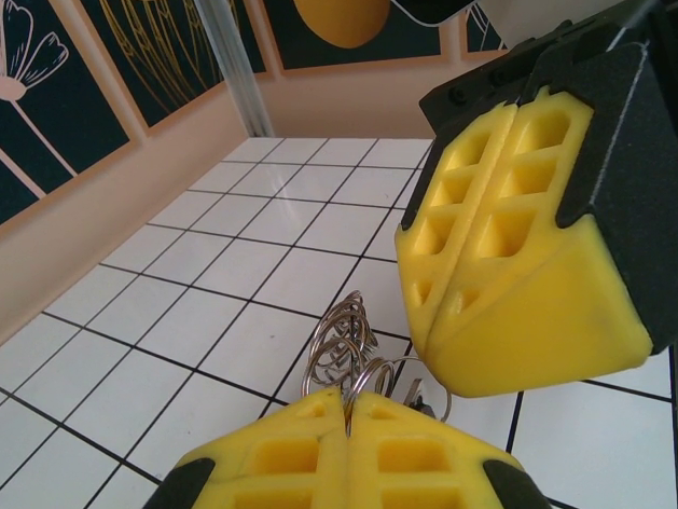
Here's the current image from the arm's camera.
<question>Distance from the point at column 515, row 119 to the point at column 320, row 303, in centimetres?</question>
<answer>about 38.3cm</answer>
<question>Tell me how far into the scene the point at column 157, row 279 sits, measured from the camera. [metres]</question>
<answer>about 0.572m</answer>
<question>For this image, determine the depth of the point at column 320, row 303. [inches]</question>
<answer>about 18.3in</answer>
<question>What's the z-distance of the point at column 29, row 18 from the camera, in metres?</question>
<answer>about 0.555m</answer>
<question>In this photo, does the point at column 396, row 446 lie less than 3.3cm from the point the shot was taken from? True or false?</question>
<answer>false</answer>
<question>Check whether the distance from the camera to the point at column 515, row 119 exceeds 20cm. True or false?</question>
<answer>false</answer>
